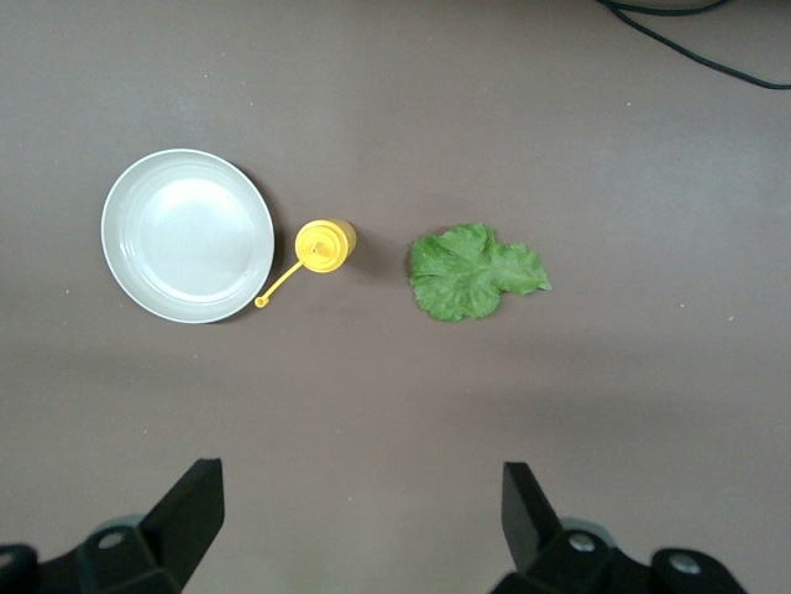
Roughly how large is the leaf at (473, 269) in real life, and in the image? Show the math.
True size ≈ 14.5 cm
Opposite edges: (414, 290), (530, 250)
Size in pixels = √((530 - 414)² + (290 - 250)²) = 123 px
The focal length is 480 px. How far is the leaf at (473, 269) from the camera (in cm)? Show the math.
Depth = focal length · true size / size in pixels = 480 · 14.5 / 123 = 56.6 cm
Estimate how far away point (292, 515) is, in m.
0.63
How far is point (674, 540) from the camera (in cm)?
63.7
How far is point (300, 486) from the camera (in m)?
0.63
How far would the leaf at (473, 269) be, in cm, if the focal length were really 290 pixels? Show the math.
Depth = focal length · true size / size in pixels = 290 · 14.5 / 123 = 34.2 cm
